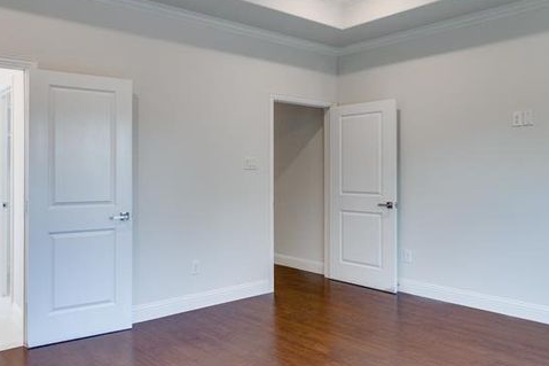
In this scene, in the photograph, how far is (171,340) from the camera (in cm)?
384

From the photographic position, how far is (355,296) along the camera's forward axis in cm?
510

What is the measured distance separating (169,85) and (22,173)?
1.49m

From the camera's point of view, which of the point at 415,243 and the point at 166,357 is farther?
the point at 415,243

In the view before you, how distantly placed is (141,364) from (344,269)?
2.92 metres

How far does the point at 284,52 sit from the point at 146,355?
3.46 meters

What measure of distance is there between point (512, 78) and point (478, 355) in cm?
250

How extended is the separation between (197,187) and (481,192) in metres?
2.76

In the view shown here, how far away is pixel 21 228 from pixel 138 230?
1.03m

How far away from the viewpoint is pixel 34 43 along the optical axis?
3.68 meters

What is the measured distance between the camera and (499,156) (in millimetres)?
4526

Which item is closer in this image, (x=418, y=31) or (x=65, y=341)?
(x=65, y=341)

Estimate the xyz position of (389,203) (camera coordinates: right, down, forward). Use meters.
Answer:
(1.24, 0.22, 5.20)

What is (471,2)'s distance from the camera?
14.1 feet

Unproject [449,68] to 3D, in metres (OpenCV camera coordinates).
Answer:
(1.80, -1.18, 4.88)

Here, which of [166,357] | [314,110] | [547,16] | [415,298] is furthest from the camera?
[314,110]

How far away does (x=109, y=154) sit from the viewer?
3947 millimetres

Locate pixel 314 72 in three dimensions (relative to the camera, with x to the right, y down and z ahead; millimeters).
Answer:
(480, -1322, 5700)

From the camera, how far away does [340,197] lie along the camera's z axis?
569cm

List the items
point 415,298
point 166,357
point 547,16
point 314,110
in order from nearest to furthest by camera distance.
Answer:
1. point 166,357
2. point 547,16
3. point 415,298
4. point 314,110

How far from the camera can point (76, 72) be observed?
3857mm

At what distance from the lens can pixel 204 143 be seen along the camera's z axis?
4.69 metres

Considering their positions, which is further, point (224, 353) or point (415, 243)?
point (415, 243)
